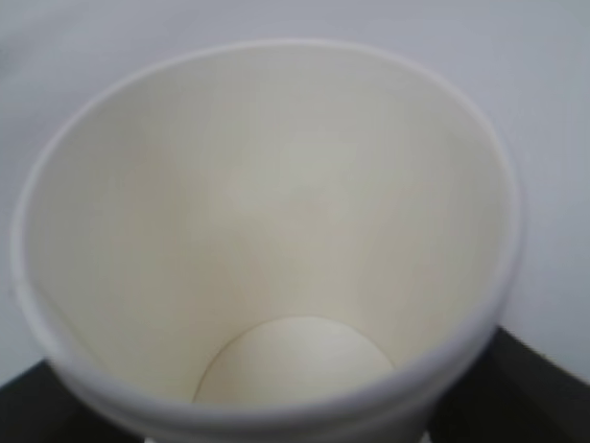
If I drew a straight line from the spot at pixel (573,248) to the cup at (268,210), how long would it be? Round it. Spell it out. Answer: Four inches.
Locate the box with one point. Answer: Not in view.
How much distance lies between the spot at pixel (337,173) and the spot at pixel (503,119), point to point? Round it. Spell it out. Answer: Five inches.
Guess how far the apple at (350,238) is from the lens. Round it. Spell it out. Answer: Not in frame.
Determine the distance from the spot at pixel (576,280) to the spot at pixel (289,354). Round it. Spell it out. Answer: Four inches.
